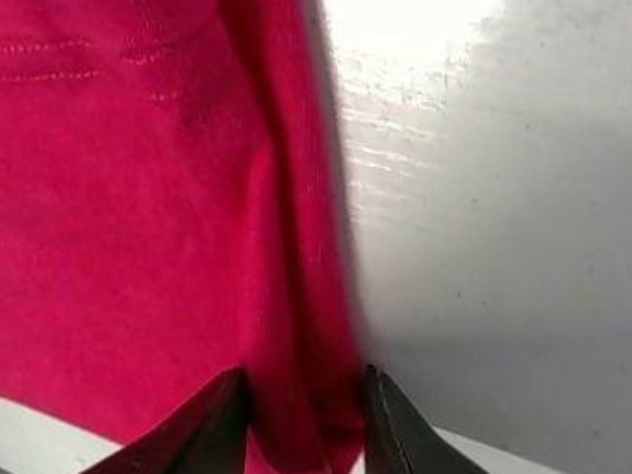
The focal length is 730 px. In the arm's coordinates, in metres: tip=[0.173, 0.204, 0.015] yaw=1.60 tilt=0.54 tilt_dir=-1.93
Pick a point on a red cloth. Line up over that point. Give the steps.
Red cloth: pixel (25, 149)
Going straight down, the gripper lands at: (304, 388)
Offset right in the picture ≈ -0.063 m
Offset up in the picture ≈ 0.040 m
Picture right, in the arm's axes = (cos(yaw), sin(yaw)) = (cos(1.60), sin(1.60)) = (-0.029, 1.000)
Picture up, in the arm's axes = (-sin(yaw), cos(yaw)) = (-1.000, -0.029)
Move = offset right × picture right + offset up × picture up = -0.063 × (-0.029, 1.000) + 0.040 × (-1.000, -0.029) = (-0.038, -0.064) m
New position = tip + move = (0.173, 0.204) + (-0.038, -0.064) = (0.135, 0.140) m
Distance to move = √((-0.038)² + (-0.064)²) = 0.074 m
Already lined up (within 0.02 m)? 0.074 ≥ 0.02, so no
